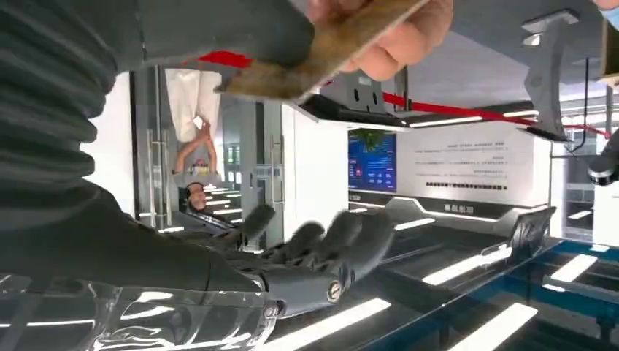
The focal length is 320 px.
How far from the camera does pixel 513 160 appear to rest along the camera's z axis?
6661 millimetres

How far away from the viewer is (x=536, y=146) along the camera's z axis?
6.403 m

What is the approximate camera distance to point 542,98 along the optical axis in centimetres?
270.8

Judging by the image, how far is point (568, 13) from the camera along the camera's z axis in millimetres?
2497

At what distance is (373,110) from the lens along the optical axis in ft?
4.039
